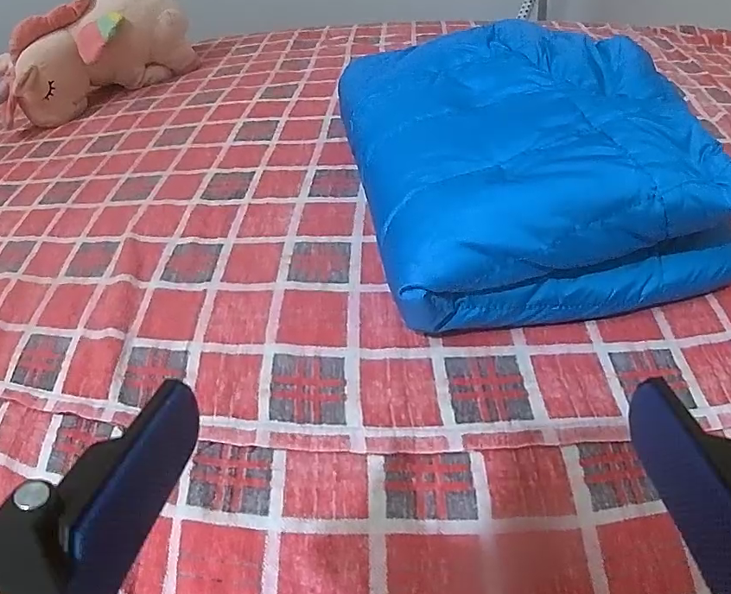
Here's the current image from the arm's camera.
Looking at this photo, what's the depth of the spot at [568, 10] in inches? No need to be exact.
The depth is 42 inches.
Who's closer to the camera, the spot at [183, 519] or the spot at [195, 354]?
The spot at [183, 519] is closer.
How distant is the spot at [122, 302] from the spot at [568, 10] in inches? No need to be exact.
They're about 47 inches apart.
Q: distance between the spot at [390, 114] and the spot at [195, 354] in inches? No need to be exact.
Looks like 8 inches.
nearer the camera? the spot at [122, 302] or the spot at [210, 97]
I'd say the spot at [122, 302].
how far is it the spot at [256, 240] to the spot at [183, 519]
Answer in inches. No need to be exact.
Approximately 8 inches.
I'm checking: the spot at [390, 114] further than 30 inches from the camera? Yes or no?
no
In this picture, how far from the camera is the spot at [256, 240] in inches? No need to be exact.
Roughly 15 inches.
